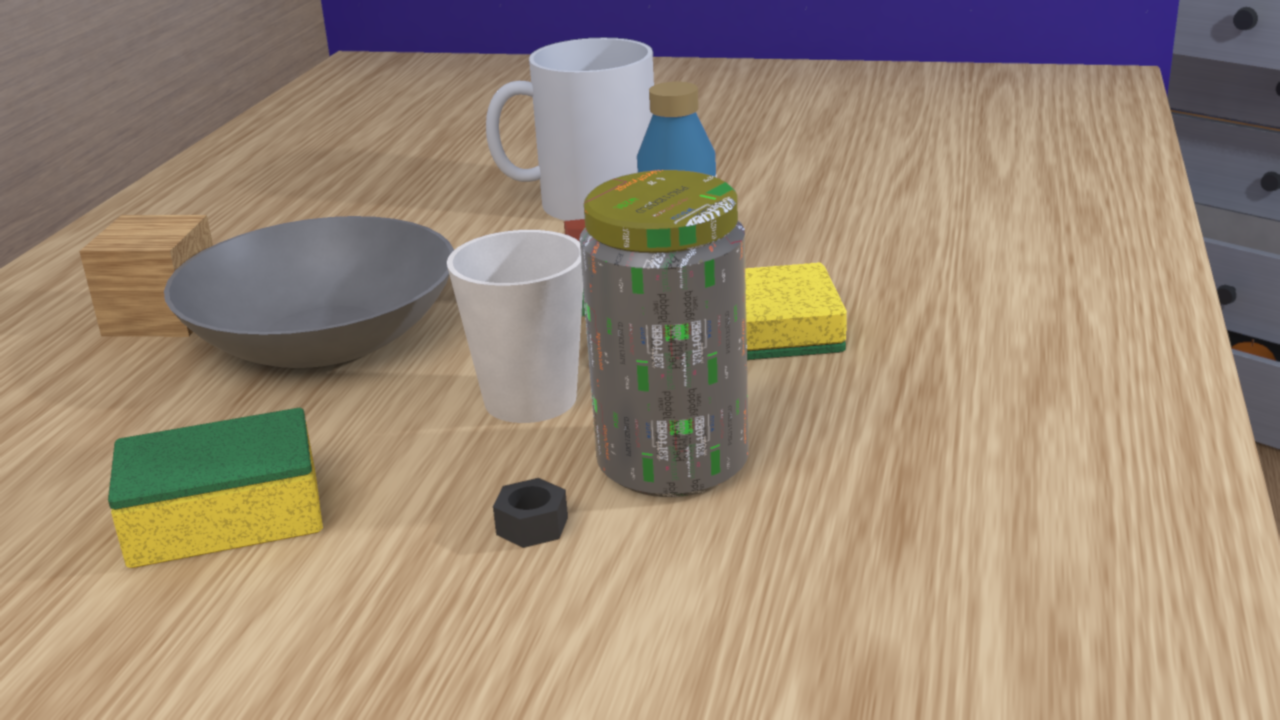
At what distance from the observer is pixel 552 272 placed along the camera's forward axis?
798 millimetres

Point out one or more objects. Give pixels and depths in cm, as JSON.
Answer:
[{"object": "mug", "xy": [580, 118], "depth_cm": 100.2}, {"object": "nut", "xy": [530, 512], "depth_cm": 67.2}]

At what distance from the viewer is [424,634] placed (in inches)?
24.47

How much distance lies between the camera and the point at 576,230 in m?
0.94

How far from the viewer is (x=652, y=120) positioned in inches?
33.94

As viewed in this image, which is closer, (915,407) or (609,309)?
(609,309)

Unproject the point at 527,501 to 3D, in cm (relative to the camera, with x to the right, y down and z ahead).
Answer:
(-5.6, 7.0, 69.7)

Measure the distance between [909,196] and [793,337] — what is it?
0.899ft

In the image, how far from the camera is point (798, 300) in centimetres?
83.9

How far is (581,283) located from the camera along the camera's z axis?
2.505ft

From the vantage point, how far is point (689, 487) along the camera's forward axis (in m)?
0.70

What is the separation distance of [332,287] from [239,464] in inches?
10.83

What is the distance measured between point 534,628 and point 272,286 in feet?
1.31

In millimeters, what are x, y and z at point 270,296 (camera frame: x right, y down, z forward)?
(-243, -42, 924)

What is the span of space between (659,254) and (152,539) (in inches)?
10.95

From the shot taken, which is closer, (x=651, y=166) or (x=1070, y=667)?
(x=1070, y=667)

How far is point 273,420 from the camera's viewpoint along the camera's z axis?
28.23 inches
